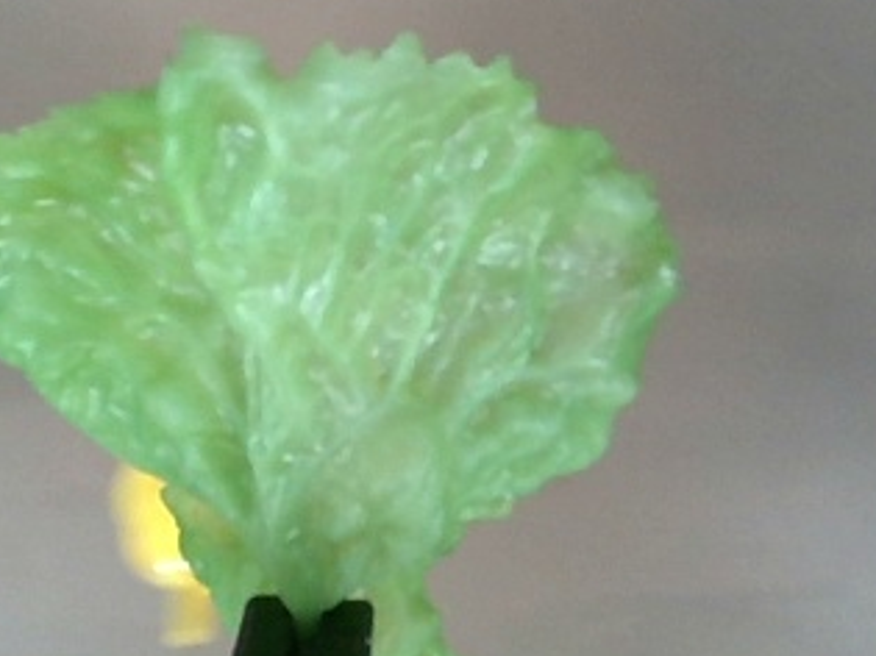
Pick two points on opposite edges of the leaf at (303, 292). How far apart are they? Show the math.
Actual span ≈ 7.5 cm
Endpoints: (178, 522), (432, 59)
Span in the image = √((432 − 178)² + (522 − 59)²) = 528 px
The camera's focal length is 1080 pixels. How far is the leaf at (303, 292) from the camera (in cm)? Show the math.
Distance from the camera = focal length × actual span ÷ span in the image = 1080 × 7.5 ÷ 528 = 15.3 cm
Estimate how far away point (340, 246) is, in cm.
14.3
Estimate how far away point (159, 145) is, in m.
0.141
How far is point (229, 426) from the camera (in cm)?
14.5
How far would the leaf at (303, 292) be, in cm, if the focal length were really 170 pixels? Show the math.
Distance from the camera = focal length × actual span ÷ span in the image = 170 × 7.5 ÷ 528 = 2.4 cm
